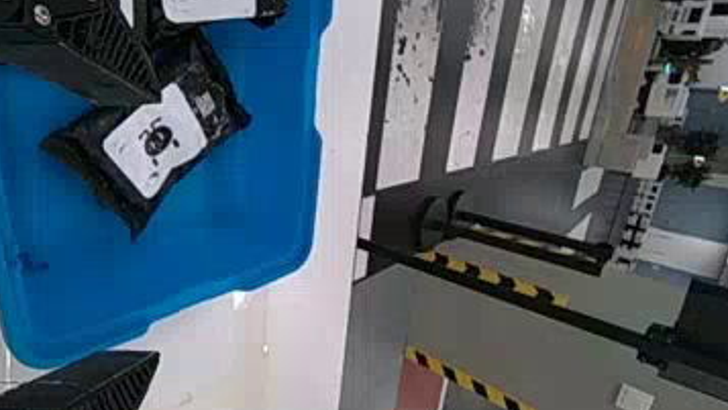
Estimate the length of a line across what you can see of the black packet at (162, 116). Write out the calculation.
True span ≈ 13.1 cm
Edge pixels: (92, 187), (218, 60)
Apparent span = √((218 − 92)² + (187 − 60)²) = 179 px
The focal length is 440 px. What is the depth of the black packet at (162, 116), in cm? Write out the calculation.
Distance from the camera = focal length × true span / apparent span = 440 × 13.1 / 179 = 32.2 cm
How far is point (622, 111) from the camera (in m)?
6.123
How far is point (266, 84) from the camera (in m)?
0.366
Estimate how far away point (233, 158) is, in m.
0.393
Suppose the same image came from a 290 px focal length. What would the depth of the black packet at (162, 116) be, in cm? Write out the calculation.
Distance from the camera = focal length × true span / apparent span = 290 × 13.1 / 179 = 21.2 cm
